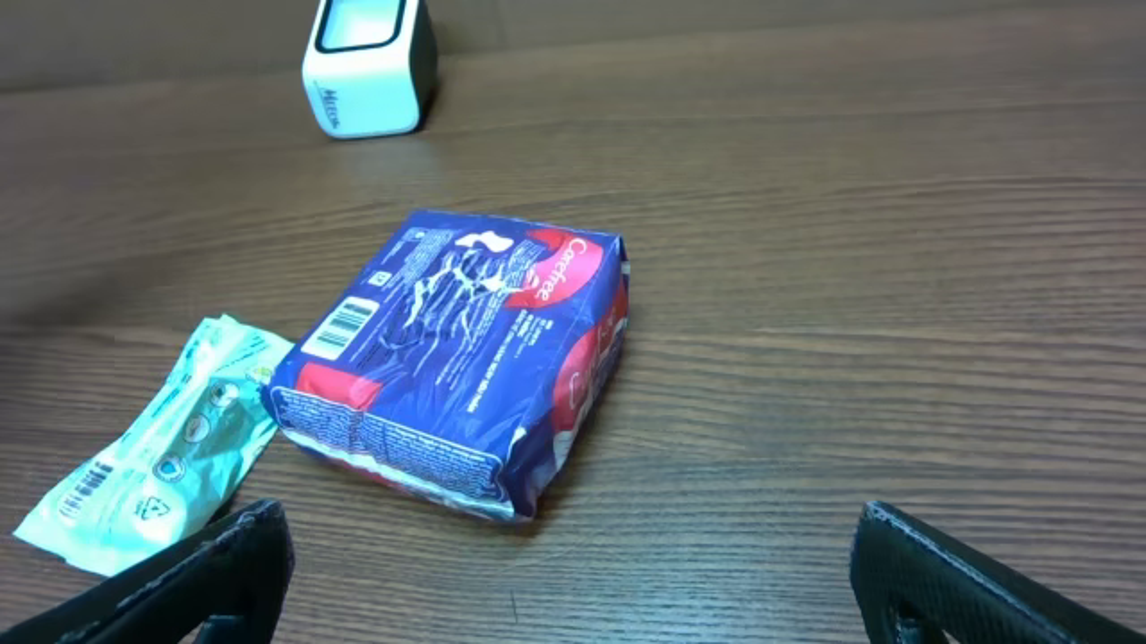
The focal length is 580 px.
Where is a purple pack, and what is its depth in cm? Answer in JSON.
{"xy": [436, 387], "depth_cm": 21.6}
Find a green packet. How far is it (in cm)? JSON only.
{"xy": [145, 492], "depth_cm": 23.4}
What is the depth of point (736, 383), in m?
0.268
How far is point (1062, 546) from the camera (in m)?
0.202
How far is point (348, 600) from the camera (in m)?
0.223
